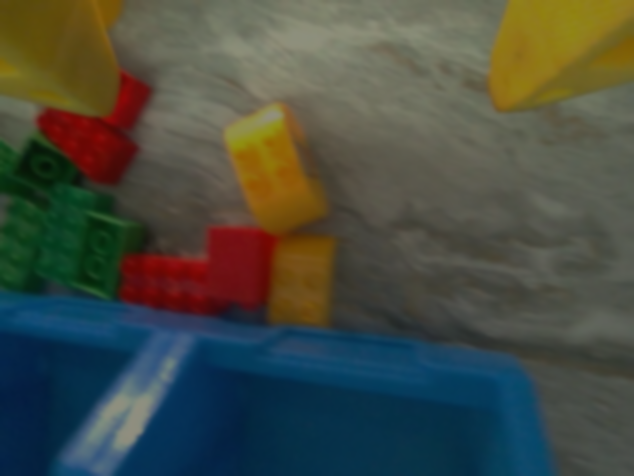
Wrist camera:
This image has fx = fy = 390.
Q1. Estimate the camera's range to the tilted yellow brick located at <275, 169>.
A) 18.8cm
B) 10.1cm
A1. A) 18.8cm

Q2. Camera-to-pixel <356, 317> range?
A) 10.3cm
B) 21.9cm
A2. B) 21.9cm

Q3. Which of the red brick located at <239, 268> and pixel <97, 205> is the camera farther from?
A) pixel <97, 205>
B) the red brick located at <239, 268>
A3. A) pixel <97, 205>

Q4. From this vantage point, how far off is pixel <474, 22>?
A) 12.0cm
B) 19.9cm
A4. B) 19.9cm

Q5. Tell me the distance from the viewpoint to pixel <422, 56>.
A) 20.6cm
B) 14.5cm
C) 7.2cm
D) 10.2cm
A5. A) 20.6cm

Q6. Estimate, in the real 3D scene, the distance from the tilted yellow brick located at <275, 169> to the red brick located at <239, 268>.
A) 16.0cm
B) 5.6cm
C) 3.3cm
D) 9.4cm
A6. B) 5.6cm

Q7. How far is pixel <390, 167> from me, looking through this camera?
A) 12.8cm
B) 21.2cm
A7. B) 21.2cm

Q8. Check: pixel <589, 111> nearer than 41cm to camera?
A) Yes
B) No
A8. A) Yes

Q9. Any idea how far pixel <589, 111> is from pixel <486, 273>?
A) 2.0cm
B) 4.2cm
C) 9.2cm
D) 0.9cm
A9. C) 9.2cm

